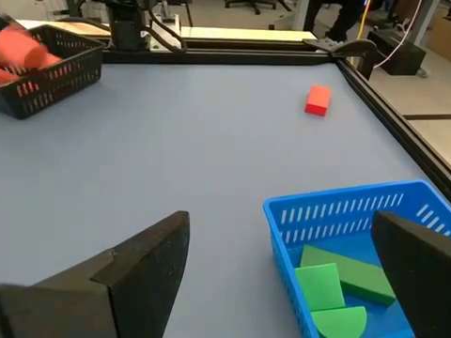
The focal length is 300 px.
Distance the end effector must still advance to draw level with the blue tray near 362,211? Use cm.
13.8 centimetres
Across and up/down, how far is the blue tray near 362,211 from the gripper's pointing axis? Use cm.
right: 8.5 centimetres / down: 7.0 centimetres
